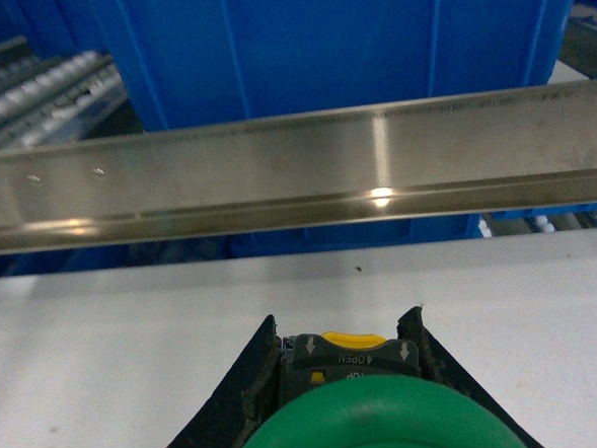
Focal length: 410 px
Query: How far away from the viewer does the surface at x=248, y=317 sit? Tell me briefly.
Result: 0.398 m, roughly.
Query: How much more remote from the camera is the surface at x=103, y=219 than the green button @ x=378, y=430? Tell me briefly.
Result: About 0.298 m.
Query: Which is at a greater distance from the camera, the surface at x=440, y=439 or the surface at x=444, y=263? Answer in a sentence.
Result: The surface at x=444, y=263 is the more distant one.
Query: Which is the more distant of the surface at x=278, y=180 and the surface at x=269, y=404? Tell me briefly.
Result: the surface at x=278, y=180
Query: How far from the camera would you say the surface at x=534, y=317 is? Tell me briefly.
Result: Maybe 0.354 m.
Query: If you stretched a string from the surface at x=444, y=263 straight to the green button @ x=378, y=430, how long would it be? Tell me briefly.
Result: roughly 0.378 m
